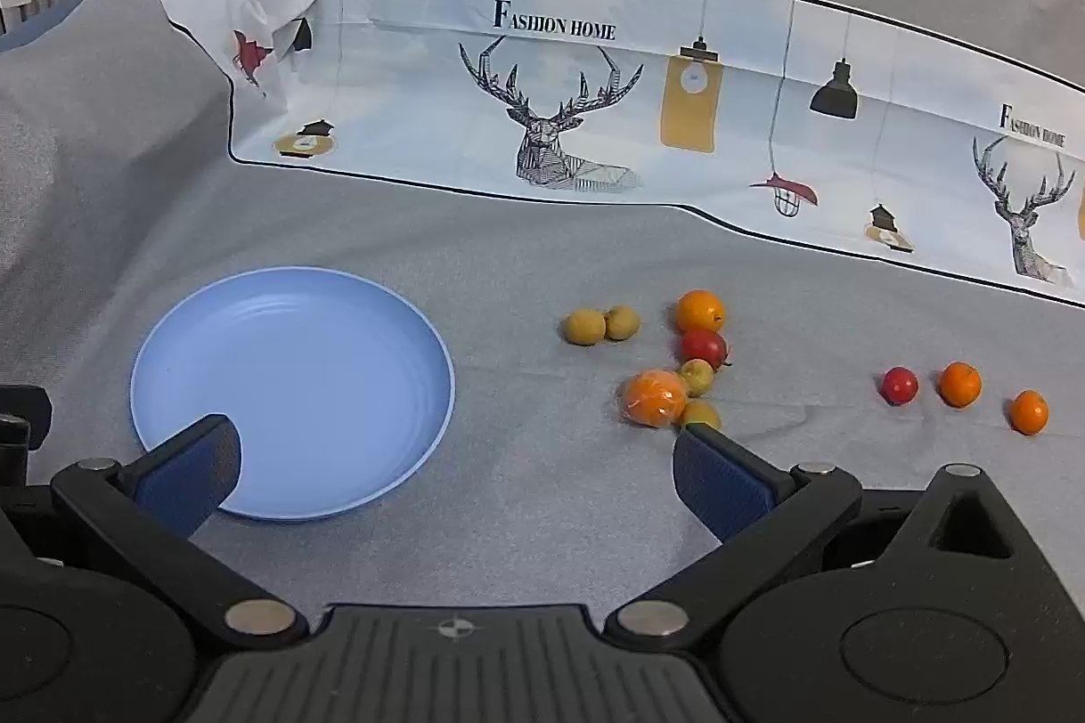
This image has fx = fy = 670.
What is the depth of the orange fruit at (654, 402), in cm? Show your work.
Physical size ≈ 3.7 cm
Edge pixels: (654, 369), (654, 426)
Size in pixels = 426 - 369 = 57 px
Distance from the camera = focal length × physical size / size in pixels = 670 × 3.7 / 57 = 43.5 cm
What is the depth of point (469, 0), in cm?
66.1
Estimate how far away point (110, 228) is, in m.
0.436
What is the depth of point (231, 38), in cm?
57.8
